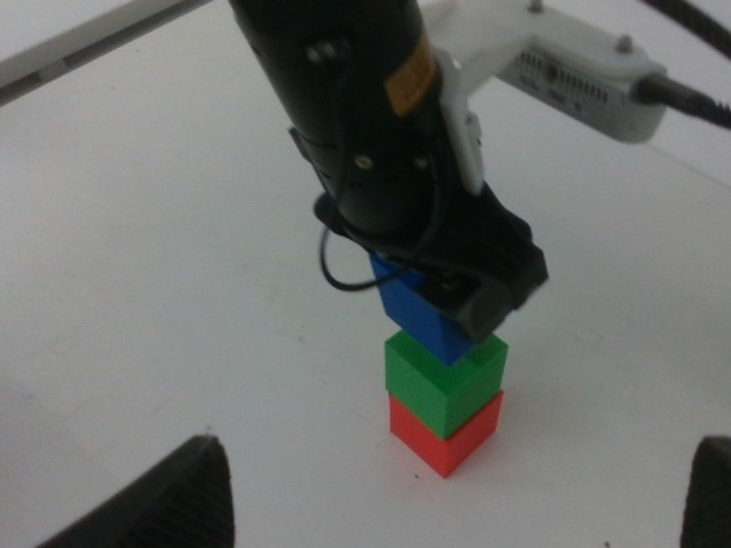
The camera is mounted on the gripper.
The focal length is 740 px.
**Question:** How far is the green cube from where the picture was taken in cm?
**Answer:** 40 cm

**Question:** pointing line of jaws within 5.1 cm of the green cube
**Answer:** no

